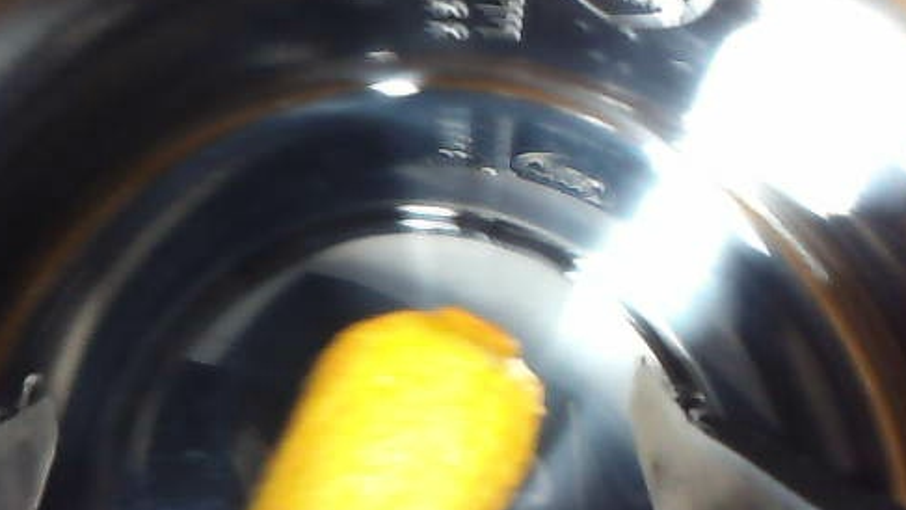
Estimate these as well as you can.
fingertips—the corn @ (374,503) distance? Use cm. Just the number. 1.8
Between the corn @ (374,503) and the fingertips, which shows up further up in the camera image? the fingertips
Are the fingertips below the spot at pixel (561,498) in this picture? no
